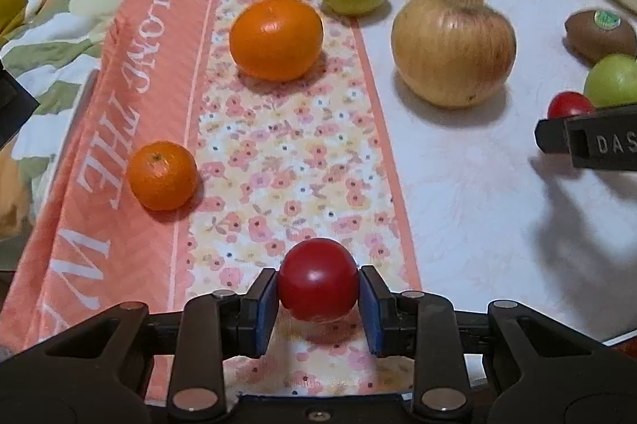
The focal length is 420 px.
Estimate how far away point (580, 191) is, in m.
0.206
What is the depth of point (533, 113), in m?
0.240
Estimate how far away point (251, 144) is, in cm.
23.3
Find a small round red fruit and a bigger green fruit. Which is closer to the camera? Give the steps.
Small round red fruit: at (319, 274), depth ≈ 14.1 cm
Bigger green fruit: at (617, 81), depth ≈ 20.2 cm
Compare the depths: 14.1 < 20.2
Closer to the camera: small round red fruit
